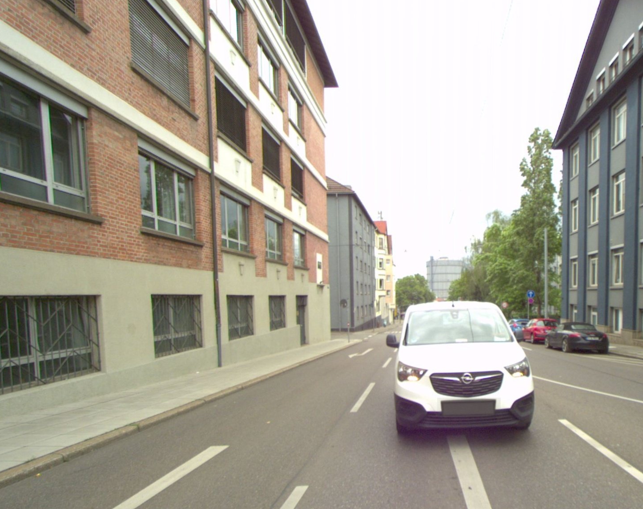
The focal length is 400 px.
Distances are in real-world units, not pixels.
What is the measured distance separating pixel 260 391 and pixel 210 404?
1.81m

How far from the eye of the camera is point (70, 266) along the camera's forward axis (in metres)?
8.92

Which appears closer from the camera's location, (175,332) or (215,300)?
(175,332)

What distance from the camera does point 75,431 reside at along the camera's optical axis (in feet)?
22.6

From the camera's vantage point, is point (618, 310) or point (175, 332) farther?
point (618, 310)

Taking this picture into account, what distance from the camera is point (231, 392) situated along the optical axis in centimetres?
978

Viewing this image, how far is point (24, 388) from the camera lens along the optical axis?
26.5 feet

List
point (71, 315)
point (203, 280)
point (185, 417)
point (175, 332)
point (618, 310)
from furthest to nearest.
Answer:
1. point (618, 310)
2. point (203, 280)
3. point (175, 332)
4. point (71, 315)
5. point (185, 417)

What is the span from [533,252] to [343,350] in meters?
24.4

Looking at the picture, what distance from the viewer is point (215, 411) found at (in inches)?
327

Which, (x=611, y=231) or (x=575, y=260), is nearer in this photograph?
(x=611, y=231)

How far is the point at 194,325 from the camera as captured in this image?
13.0m

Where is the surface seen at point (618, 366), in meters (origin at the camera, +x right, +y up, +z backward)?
(9.73, -3.53, -11.14)

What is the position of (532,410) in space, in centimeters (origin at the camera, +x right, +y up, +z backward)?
(238, -176, -403)

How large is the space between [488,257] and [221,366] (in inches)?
2055

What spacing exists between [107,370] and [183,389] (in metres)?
1.67

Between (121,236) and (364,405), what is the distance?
6.55 m

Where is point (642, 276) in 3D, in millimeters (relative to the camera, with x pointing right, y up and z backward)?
(14973, -778, -16203)

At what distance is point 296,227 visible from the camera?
907 inches

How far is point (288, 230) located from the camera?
21.5 metres

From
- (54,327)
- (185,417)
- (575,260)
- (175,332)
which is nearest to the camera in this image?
(185,417)

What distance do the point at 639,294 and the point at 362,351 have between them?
1406cm

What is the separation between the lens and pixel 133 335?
1023 centimetres
